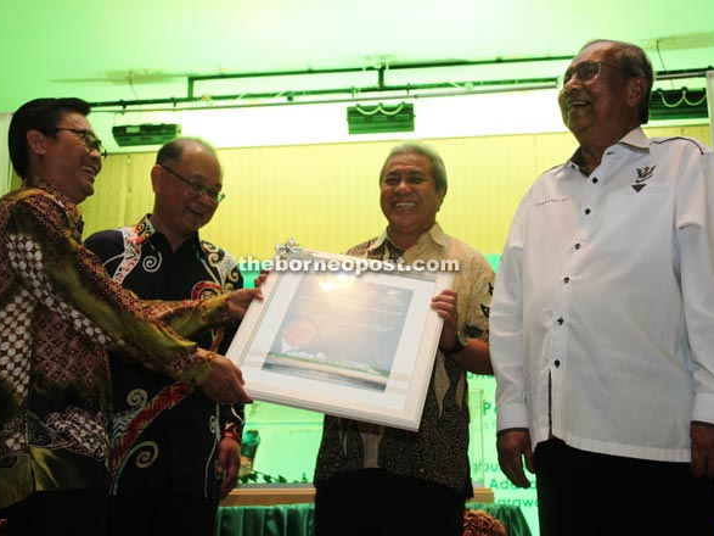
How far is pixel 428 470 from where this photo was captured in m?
2.18

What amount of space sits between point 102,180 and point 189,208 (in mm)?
7340

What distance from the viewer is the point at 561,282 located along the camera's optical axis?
1.91m

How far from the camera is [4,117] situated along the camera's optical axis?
544cm

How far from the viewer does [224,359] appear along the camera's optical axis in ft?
6.72

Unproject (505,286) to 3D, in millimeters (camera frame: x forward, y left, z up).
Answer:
(2139, -446, -57)

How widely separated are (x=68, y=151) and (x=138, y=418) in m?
0.85

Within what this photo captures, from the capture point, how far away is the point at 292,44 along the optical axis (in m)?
7.25

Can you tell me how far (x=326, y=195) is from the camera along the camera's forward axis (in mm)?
8731

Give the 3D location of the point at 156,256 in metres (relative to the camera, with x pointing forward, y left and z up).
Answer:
(2.44, 0.69, 0.04)

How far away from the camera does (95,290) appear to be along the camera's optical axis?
1918 millimetres

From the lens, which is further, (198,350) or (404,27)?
(404,27)

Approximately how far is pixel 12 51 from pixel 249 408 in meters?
4.49

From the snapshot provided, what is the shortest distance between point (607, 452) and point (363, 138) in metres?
7.81

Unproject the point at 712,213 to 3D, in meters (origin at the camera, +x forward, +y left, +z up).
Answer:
(1.80, -0.89, 0.14)

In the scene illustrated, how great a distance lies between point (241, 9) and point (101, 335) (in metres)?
5.31

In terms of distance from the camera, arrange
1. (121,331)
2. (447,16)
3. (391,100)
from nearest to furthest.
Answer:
(121,331), (447,16), (391,100)

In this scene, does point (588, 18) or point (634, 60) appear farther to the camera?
point (588, 18)

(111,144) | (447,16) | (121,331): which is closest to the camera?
(121,331)

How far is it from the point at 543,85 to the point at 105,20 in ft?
14.8

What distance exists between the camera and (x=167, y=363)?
201cm

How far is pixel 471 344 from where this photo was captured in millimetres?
2320
